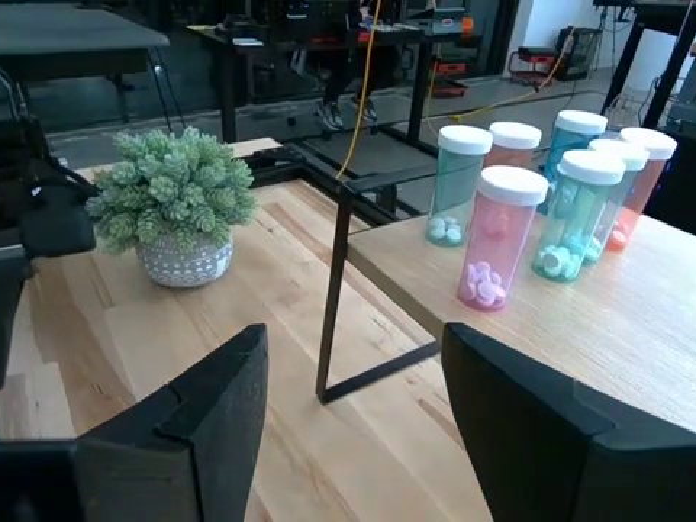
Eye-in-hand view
Question: At what distance from the camera does pixel column 235, row 415 appear? A rough figure will do. Reply in plain English.
Answer: Pixel column 235, row 415 has a depth from the camera of 75 mm.

Question: Estimate how far from the lens pixel column 32, row 139 is. A rough figure will do. Reply in plain English.
Answer: From where the picture was taken, pixel column 32, row 139 is about 489 mm away.

Question: Pixel column 670, row 200 and pixel column 573, row 373: which one is nearer to the camera? Reply in plain English.
Answer: Of pixel column 670, row 200 and pixel column 573, row 373, nearest the camera position is pixel column 573, row 373.

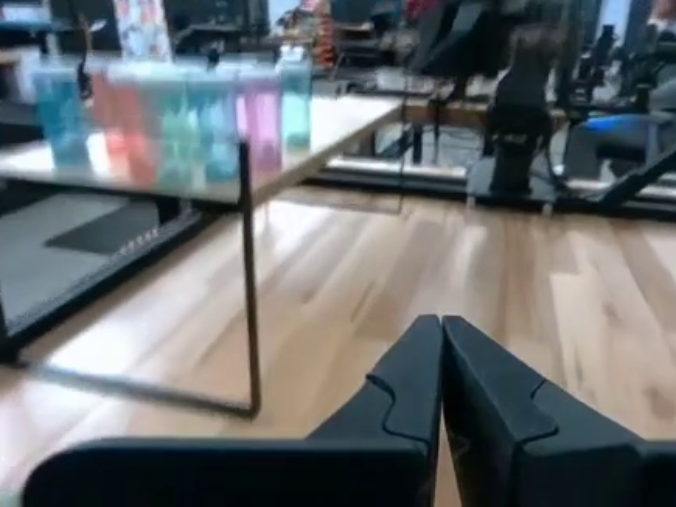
Question: At what distance from the camera does pixel column 300, row 406 appear? A rough figure will do. Reply in plain English.
Answer: Pixel column 300, row 406 has a depth from the camera of 341 mm.

Question: Estimate how far from the lens pixel column 348, row 260 is. A rough figure will do. Reply in plain English.
Answer: From where the picture was taken, pixel column 348, row 260 is about 550 mm away.

Question: Pixel column 373, row 232 and pixel column 421, row 419: which one is nearer to the camera? Reply in plain English.
Answer: Of pixel column 373, row 232 and pixel column 421, row 419, nearest the camera position is pixel column 421, row 419.

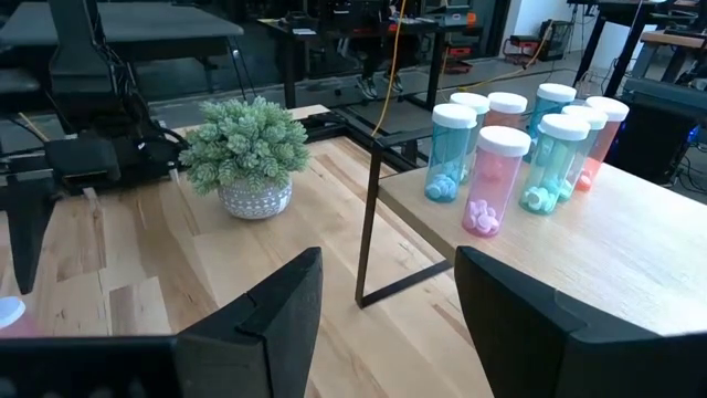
Question: At what distance from the camera does pixel column 520, row 180 appear? A rough figure will do. Reply in plain English.
Answer: Pixel column 520, row 180 has a depth from the camera of 277 mm.

Question: Estimate how far from the lens pixel column 27, row 25 is. A rough figure will do. Reply in plain English.
Answer: From where the picture was taken, pixel column 27, row 25 is about 740 mm away.

Question: Pixel column 256, row 164 and pixel column 50, row 45: which one is nearer to the camera? Reply in plain English.
Answer: Of pixel column 256, row 164 and pixel column 50, row 45, nearest the camera position is pixel column 256, row 164.

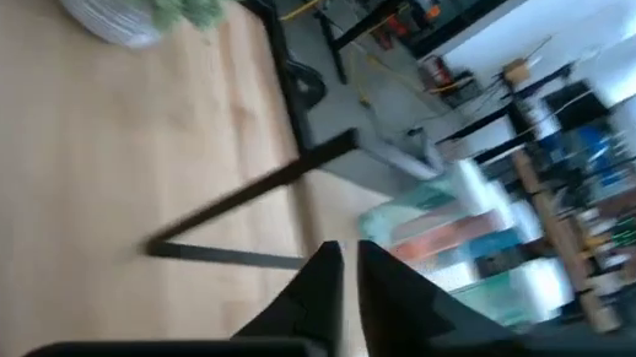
Question: At what distance from the camera does pixel column 501, row 281 appear? A rough figure will do. Reply in plain English.
Answer: Pixel column 501, row 281 has a depth from the camera of 196 mm.

Question: Estimate how far from the lens pixel column 549, row 48 is. A rough figure will do. Reply in plain English.
Answer: From where the picture was taken, pixel column 549, row 48 is about 4647 mm away.

Question: Pixel column 305, row 233 and pixel column 150, row 163: which one is nearer to the camera? Reply in plain English.
Answer: Of pixel column 305, row 233 and pixel column 150, row 163, nearest the camera position is pixel column 305, row 233.

